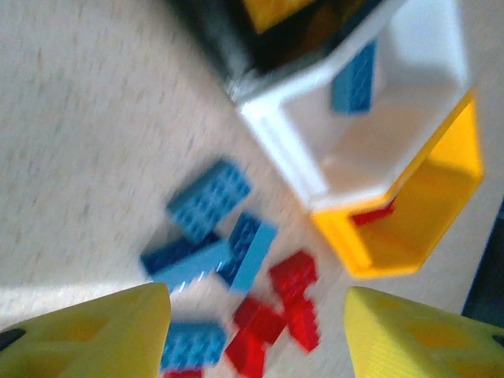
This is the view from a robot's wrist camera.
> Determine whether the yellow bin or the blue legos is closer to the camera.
That's the blue legos.
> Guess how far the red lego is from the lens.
Somewhere near 34.0 cm.
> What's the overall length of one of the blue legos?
That's around 6.2 cm.
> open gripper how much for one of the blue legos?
It measures about 3.7 cm.
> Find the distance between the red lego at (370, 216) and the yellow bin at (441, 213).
Close to 7.5 cm.
